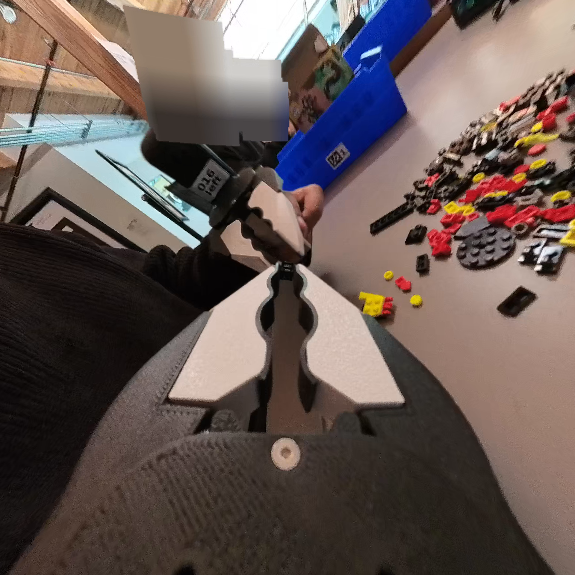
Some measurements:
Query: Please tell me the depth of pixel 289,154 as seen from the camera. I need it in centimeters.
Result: 46.9
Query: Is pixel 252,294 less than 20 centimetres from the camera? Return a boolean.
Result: True
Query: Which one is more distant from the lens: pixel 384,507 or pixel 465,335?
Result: pixel 465,335
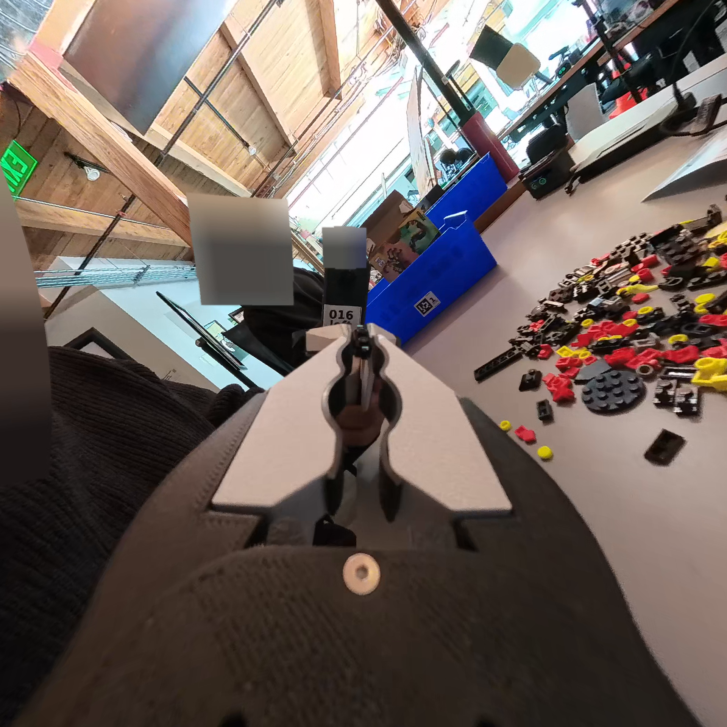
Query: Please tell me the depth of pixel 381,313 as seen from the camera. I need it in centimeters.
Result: 55.9
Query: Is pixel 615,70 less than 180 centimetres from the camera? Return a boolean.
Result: False
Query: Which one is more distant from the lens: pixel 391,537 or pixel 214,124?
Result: pixel 214,124
